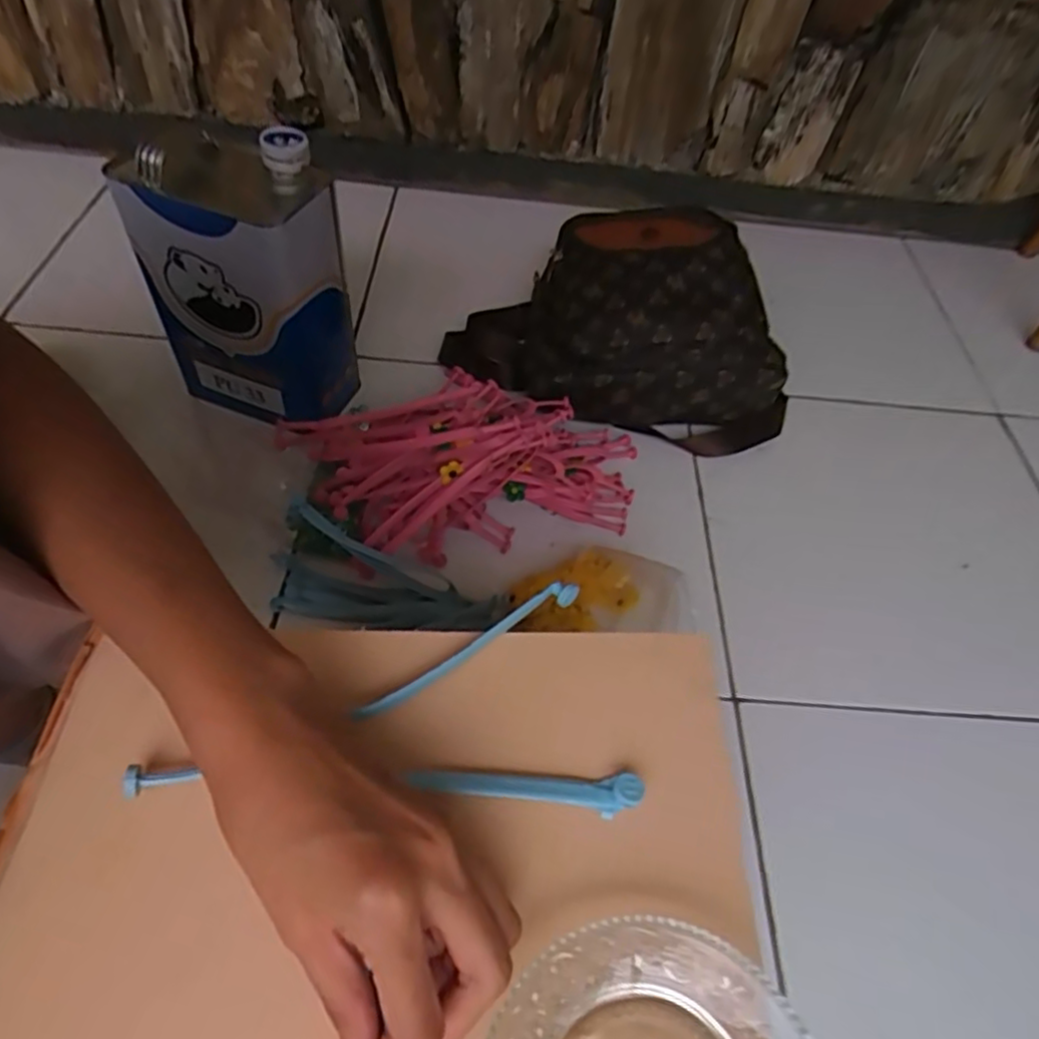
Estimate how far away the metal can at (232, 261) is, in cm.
64.7
